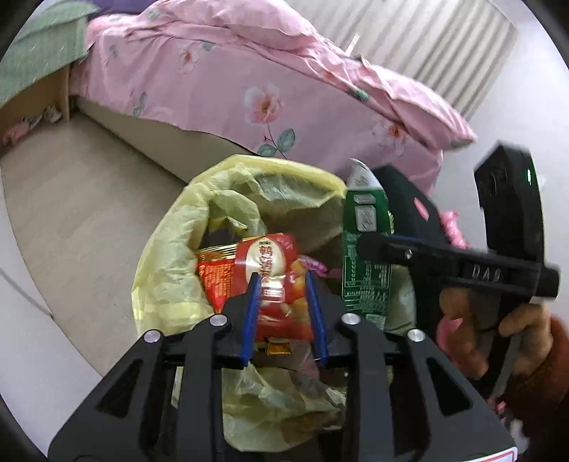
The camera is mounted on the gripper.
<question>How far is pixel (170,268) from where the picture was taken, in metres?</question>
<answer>0.111 m</answer>
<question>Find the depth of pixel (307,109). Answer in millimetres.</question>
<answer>464 mm</answer>
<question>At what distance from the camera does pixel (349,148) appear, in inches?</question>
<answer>19.1 in</answer>
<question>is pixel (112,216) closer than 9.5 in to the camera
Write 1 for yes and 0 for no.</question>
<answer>0</answer>
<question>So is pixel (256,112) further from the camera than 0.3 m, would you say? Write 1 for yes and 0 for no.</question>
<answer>1</answer>
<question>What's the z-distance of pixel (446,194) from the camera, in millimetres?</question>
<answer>1445 mm</answer>
